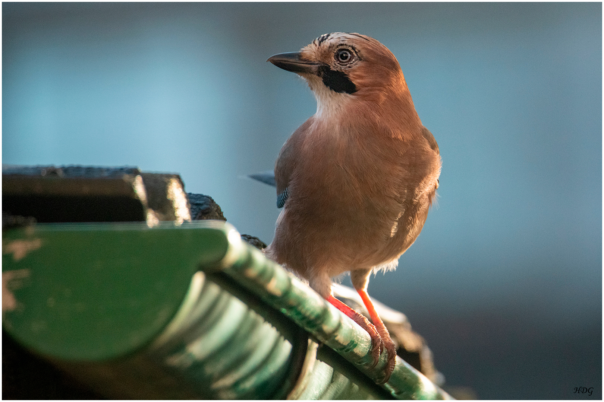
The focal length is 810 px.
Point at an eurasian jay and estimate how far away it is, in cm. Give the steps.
Pixel: (352, 172)
Opposite edges: (352, 35), (381, 382)
Apparent size = √((381 - 352)² + (382 - 35)²) = 348 px
Real size ≈ 17.5 cm
Distance from the camera = focal length · real size / apparent size = 810 · 17.5 / 348 = 40.7 cm
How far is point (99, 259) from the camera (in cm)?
23.8
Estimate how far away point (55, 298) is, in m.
0.237
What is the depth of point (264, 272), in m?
0.251
